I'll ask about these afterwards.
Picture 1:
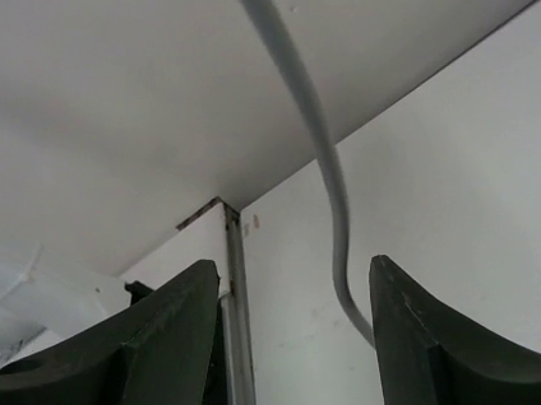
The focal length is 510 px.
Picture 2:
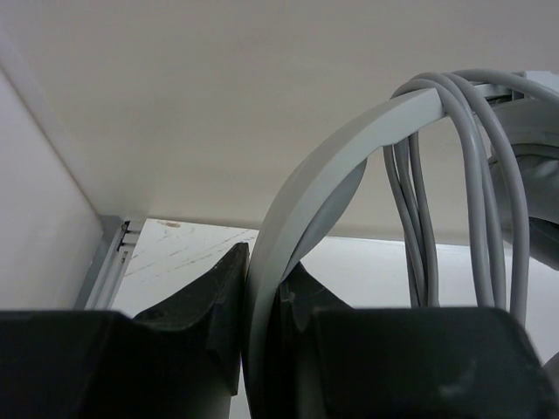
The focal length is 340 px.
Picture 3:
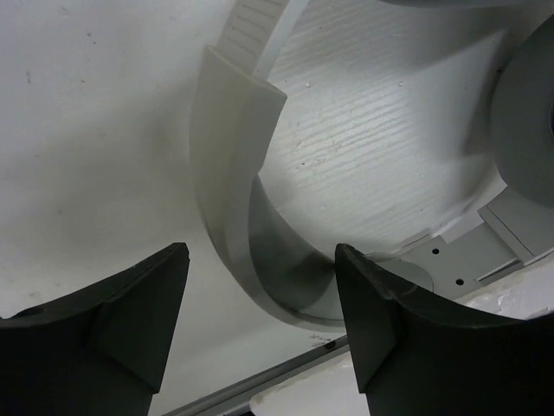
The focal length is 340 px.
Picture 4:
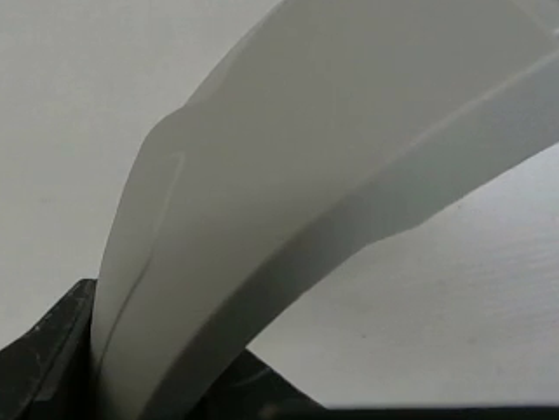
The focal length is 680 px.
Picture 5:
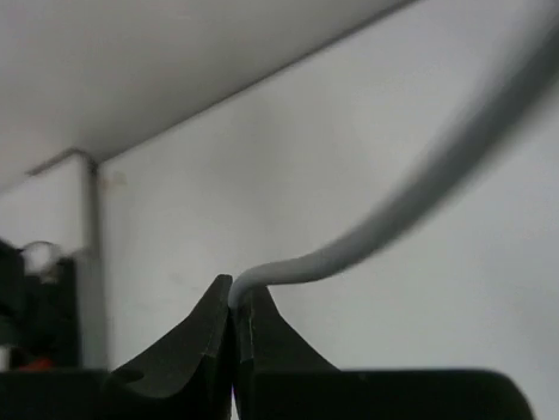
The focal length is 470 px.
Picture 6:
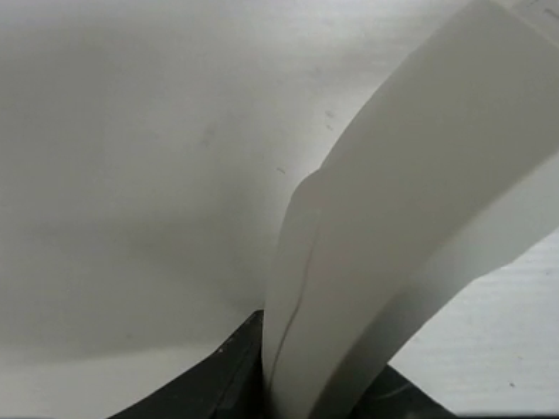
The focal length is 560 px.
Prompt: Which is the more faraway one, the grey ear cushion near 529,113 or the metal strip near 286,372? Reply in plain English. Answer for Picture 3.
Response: The metal strip is farther.

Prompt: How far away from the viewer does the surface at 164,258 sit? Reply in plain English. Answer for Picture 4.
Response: I'd say 3.5 inches.

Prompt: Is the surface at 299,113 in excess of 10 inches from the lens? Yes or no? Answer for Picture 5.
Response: yes

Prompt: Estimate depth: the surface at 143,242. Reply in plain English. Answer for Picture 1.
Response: Its depth is about 34.1 inches.

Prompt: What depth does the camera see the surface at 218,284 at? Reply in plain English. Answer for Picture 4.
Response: 3.2 inches or so.

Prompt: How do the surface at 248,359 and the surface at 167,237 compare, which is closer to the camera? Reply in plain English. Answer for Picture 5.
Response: The surface at 248,359 is the nearer one.

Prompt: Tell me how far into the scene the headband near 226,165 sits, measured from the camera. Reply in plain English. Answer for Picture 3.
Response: About 3.5 inches from the camera.

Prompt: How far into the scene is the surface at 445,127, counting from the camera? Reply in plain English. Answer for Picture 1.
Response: Its depth is about 22.6 inches.

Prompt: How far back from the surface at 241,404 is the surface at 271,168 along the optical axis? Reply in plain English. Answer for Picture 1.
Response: About 11.1 inches further away.

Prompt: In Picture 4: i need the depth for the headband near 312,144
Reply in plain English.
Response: Roughly 3.1 inches from the viewpoint.

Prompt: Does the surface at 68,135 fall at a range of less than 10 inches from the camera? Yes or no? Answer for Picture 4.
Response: no

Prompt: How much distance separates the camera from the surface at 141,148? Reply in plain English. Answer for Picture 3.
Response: Its depth is about 6.0 inches.

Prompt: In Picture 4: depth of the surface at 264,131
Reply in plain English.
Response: Somewhere near 3.4 inches.

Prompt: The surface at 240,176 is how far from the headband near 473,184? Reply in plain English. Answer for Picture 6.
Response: It's about 3.0 inches.

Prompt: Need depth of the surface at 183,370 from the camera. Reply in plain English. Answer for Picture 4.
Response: Looks like 3.3 inches.

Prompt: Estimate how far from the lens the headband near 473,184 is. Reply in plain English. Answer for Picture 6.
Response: About 2.9 inches.

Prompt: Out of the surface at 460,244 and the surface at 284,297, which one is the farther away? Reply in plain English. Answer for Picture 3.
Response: Probably the surface at 460,244.

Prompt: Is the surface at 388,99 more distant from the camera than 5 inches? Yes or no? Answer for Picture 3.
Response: yes

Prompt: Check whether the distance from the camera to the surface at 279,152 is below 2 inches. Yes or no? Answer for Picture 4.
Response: no

